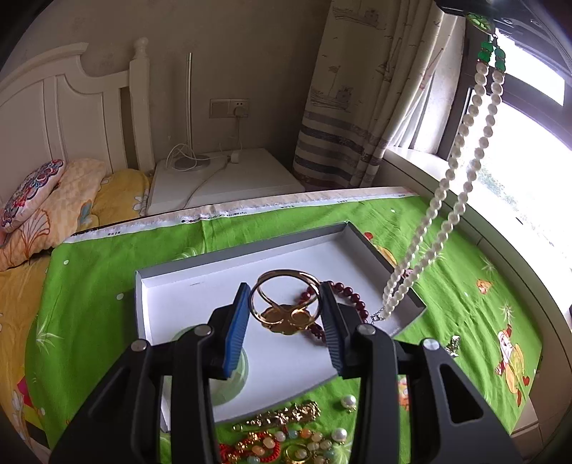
Looking through the camera, the spot at pixel column 378, row 83 is about 54.3 cm away.
The distance from the camera to the spot at pixel column 102, row 235 is 26.5 cm.
The spot at pixel column 378, row 83 lies at a distance from the spot at pixel column 462, row 256 of about 57.6 cm.
The spot at pixel column 277, row 252 has a depth from the camera of 28.4 cm.
Relative to the camera, the spot at pixel column 218, row 367 sits at a depth of 6.3 cm.
Along the camera's viewing axis, the spot at pixel column 236, row 236 is 30.4 cm out.
In camera coordinates, the spot at pixel column 462, row 256 has a depth of 34.5 cm.
